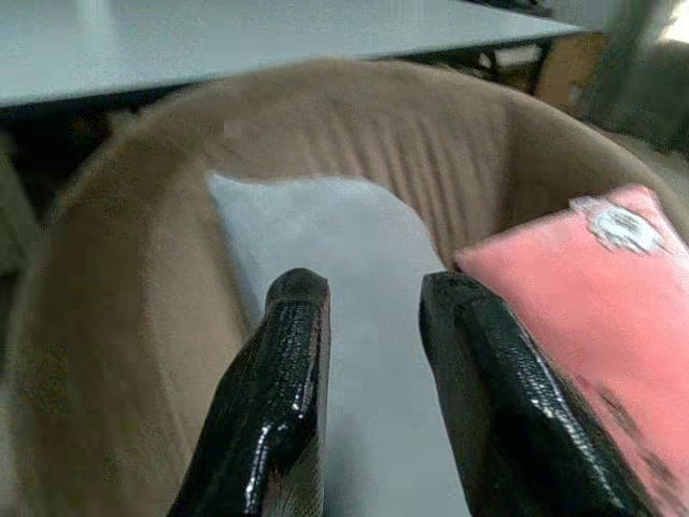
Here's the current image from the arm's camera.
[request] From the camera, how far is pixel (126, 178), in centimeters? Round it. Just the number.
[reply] 40
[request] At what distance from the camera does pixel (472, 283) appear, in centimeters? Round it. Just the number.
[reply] 9
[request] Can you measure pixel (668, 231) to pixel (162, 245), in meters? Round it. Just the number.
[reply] 0.60
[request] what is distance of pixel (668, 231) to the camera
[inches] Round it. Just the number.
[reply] 22
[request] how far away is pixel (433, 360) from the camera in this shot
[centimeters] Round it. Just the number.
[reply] 10
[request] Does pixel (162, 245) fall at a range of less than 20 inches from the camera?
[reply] yes
